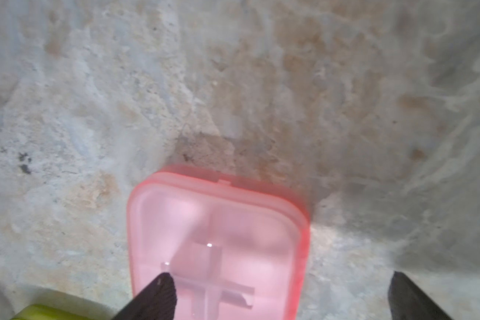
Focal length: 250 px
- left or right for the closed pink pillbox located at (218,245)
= left
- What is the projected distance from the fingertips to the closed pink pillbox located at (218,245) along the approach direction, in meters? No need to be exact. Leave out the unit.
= 0.01
